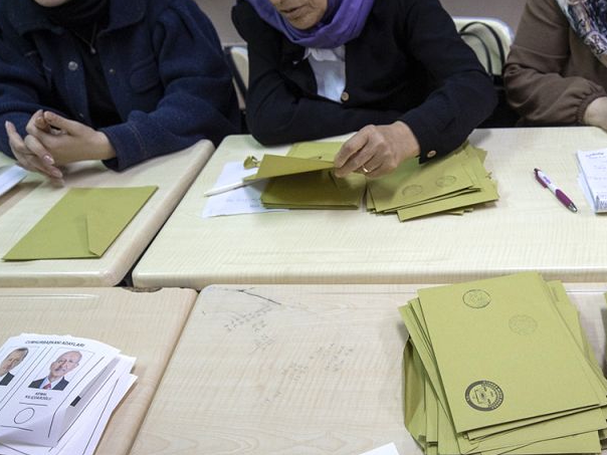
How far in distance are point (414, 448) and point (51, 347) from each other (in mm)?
550

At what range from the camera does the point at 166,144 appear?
1.52 meters

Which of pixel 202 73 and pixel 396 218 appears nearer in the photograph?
pixel 396 218

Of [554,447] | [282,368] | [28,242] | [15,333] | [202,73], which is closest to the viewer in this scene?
[554,447]

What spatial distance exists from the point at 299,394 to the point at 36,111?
112cm

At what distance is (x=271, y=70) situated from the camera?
1.50 meters

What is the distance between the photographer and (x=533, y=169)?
3.90ft

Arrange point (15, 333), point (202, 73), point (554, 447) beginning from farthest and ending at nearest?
point (202, 73) > point (15, 333) > point (554, 447)

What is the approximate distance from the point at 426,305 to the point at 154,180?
0.78 meters

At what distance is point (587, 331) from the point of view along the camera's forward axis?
0.82m

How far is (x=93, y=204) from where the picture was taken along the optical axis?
1.34 meters

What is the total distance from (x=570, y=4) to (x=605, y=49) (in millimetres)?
147

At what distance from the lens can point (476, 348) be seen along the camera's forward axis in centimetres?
77

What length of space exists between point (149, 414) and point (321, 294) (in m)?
0.30

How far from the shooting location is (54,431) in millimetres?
845

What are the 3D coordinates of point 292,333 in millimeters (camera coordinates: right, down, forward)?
(-9, 160, 943)

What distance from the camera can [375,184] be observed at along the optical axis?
1215 millimetres

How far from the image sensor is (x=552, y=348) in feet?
2.44

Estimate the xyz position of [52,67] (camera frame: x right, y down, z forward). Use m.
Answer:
(-0.62, -0.42, 1.73)

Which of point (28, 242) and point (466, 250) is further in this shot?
point (28, 242)

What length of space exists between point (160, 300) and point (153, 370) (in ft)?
0.51

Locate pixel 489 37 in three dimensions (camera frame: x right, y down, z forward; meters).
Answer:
(0.51, -0.52, 1.55)
